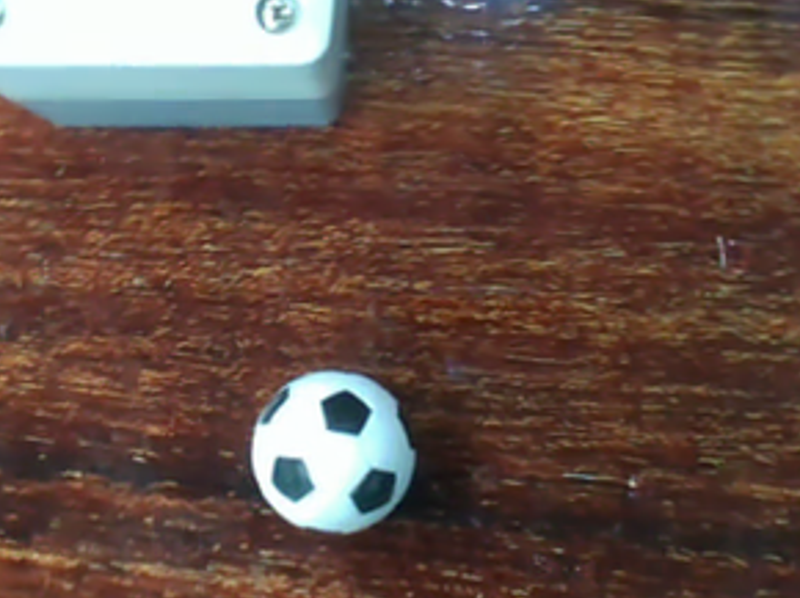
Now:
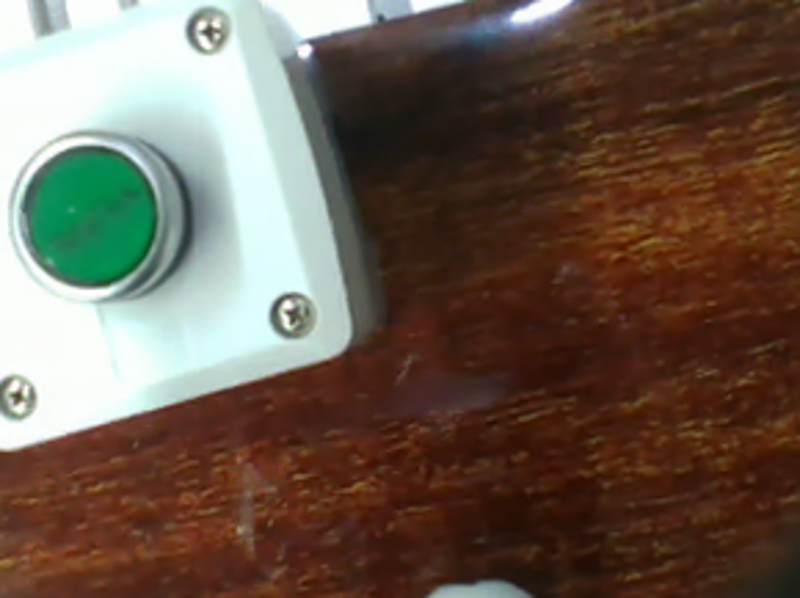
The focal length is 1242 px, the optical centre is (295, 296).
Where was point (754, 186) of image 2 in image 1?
[706, 95]
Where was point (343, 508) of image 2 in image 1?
[241, 288]
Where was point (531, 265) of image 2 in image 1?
[485, 109]
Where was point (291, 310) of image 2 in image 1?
[277, 7]
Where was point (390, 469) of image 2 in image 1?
[297, 264]
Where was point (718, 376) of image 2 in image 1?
[623, 259]
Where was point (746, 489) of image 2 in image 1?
[617, 369]
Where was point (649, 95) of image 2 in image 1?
out of view
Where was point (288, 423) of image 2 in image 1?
[213, 191]
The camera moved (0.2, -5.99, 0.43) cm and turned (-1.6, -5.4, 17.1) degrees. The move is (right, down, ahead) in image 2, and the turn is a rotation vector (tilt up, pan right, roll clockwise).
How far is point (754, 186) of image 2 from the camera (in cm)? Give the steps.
In image 1: (706, 95)
Lens distortion: small
Without the rotation = (706, 95) rotated by (1.6, 5.4, -17.1) degrees = (755, -82)
Parallax in y = -82 - 186 = -268 px
Pixels from centre = -82 - 296 = -378 px
Depth = (focal length × move down - pixels from centre × move ahead) / parallax = (1242 × (-5.99) - (-378) × 0.43) / (-268) = (-7439.58 - (-162.54)) / (-268) = -7277.04 / (-268) = 27.2 cm
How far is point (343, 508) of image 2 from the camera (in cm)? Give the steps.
In image 1: (241, 288)
Lens distortion: small
Without the rotation = (241, 288) rotated by (1.6, 5.4, -17.1) degrees = (351, 253)
Parallax in y = 253 - 508 = -255 px
Pixels from centre = 253 - 296 = -43 px
Depth = (focal length × move down - pixels from centre × move ahead) / parallax = (1242 × (-5.99) - (-43) × 0.43) / (-255) = (-7439.58 - (-18.49)) / (-255) = -7421.09 / (-255) = 29.1 cm
